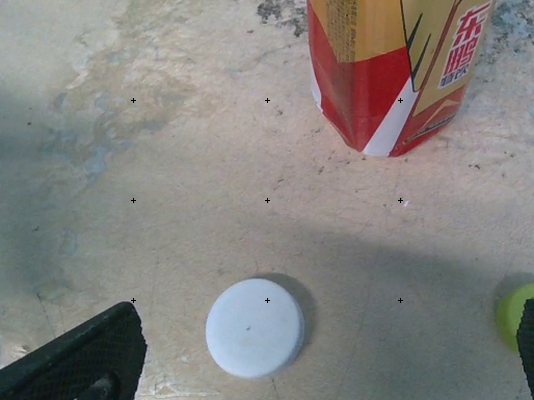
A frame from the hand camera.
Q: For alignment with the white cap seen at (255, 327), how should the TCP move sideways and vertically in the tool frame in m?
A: 0.030 m to the left and 0.055 m down, roughly.
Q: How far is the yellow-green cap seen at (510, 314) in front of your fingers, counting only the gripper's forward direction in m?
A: 0.052 m.
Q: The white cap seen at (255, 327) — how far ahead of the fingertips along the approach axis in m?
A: That'd be 0.049 m.
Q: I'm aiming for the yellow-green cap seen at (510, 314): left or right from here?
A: Right.
